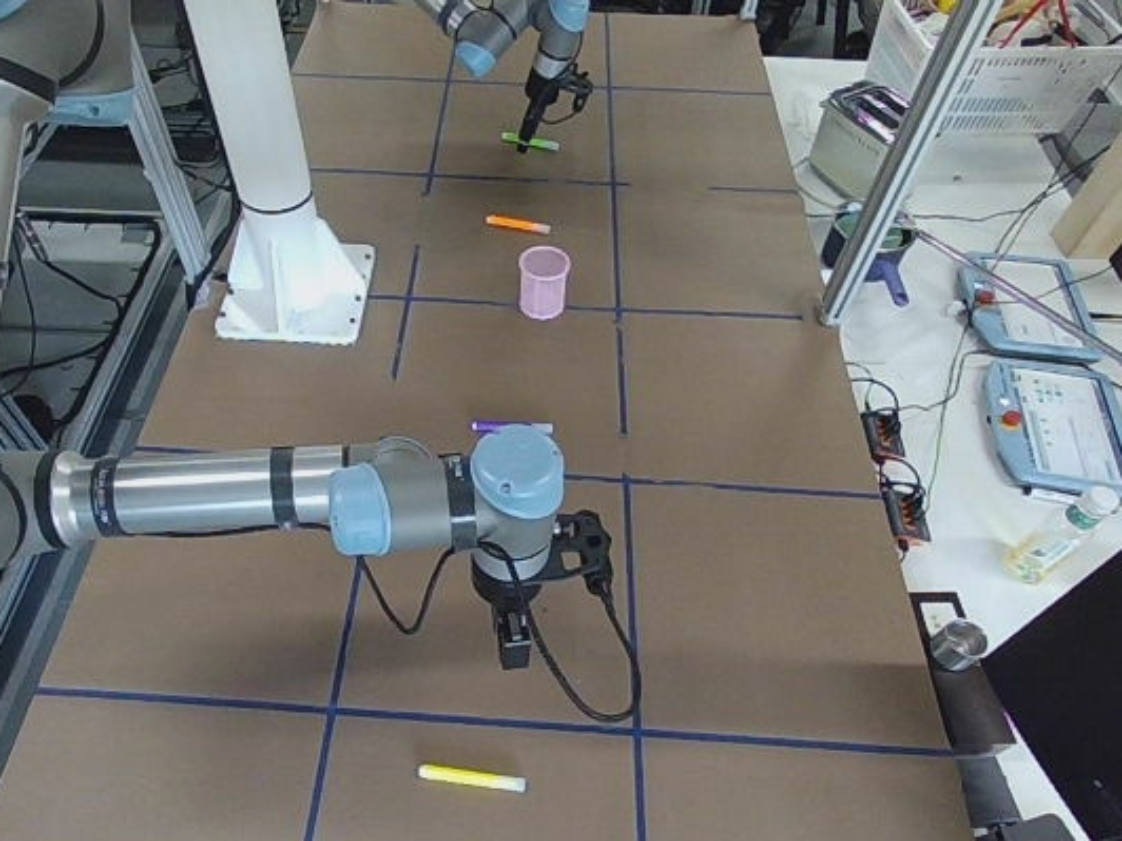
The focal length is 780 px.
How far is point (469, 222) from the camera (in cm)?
162.5
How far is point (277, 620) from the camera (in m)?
1.099
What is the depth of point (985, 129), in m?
1.974
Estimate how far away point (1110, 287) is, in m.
1.676
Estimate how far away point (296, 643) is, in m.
1.081
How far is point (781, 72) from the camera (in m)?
2.174
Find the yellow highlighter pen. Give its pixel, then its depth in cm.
(439, 774), 97.0 cm
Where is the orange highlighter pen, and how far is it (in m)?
(494, 220), 1.612 m
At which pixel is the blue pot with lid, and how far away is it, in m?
(899, 237), 1.634 m
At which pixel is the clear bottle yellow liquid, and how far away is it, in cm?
(1034, 557), 121.0 cm
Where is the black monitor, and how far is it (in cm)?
(1074, 686), 86.0 cm
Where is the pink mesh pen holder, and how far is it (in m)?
(543, 285), 1.417 m
